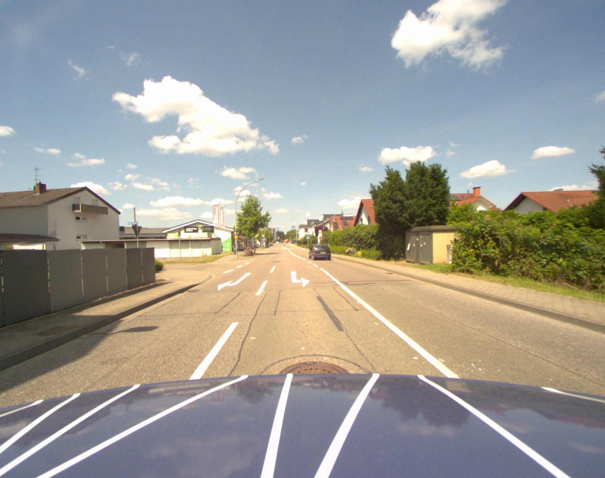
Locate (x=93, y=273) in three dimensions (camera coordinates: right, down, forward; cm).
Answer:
(-578, 96, 677)

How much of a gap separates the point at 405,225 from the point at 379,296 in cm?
969

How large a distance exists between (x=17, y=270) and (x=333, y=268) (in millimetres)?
13929

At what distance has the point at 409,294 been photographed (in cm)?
811

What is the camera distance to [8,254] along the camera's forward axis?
15.7 m

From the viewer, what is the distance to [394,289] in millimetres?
8895

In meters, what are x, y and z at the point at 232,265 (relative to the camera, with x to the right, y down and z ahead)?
(-5.70, 2.15, 20.39)

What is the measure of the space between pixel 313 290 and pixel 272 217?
2844cm

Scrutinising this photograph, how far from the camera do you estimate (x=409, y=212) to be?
15534 millimetres

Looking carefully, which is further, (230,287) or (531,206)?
(531,206)

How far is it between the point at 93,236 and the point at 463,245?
47027 mm

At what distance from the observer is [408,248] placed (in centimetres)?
1639

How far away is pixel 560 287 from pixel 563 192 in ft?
126

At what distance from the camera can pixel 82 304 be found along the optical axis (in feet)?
20.8

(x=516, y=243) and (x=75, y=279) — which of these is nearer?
(x=75, y=279)

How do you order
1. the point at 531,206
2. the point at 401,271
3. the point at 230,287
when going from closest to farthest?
the point at 230,287
the point at 401,271
the point at 531,206

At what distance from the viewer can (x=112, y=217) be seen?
40951 mm

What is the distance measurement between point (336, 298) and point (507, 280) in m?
7.14

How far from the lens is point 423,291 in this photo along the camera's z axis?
8.59 meters

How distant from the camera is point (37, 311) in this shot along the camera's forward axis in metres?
5.16

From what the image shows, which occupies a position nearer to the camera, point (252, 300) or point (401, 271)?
point (252, 300)

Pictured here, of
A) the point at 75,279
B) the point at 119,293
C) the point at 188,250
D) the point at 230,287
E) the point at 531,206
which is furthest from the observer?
the point at 531,206

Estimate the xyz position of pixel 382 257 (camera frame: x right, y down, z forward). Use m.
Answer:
(6.03, 1.39, 19.61)
